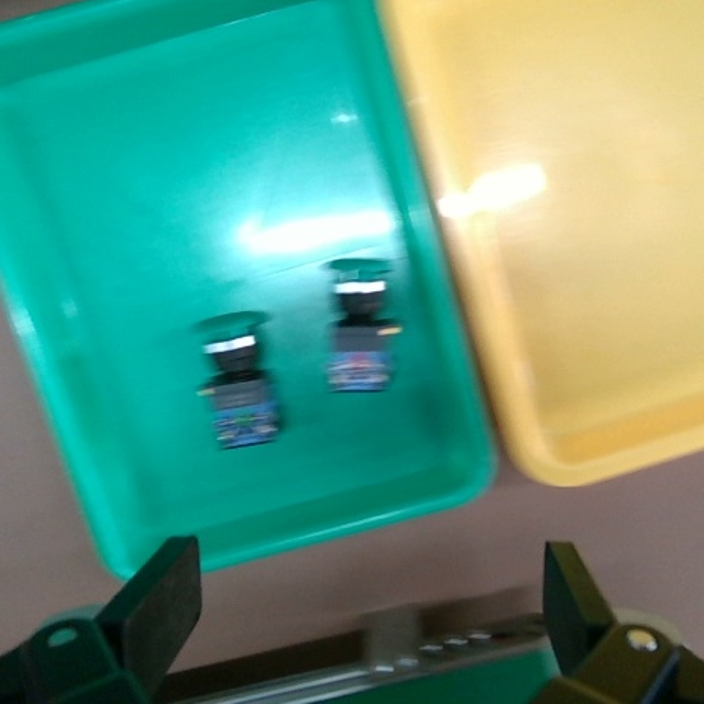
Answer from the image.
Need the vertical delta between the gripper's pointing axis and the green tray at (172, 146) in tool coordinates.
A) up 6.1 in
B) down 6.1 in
A)
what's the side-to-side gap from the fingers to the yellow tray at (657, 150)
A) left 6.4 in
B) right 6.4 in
B)
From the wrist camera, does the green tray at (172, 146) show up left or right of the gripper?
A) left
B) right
A)
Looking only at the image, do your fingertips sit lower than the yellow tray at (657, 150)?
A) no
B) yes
B)
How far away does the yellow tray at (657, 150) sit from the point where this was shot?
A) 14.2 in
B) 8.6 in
A)
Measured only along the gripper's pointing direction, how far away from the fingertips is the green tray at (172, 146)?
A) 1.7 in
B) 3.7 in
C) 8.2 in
C)
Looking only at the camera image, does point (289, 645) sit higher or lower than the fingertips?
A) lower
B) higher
A)
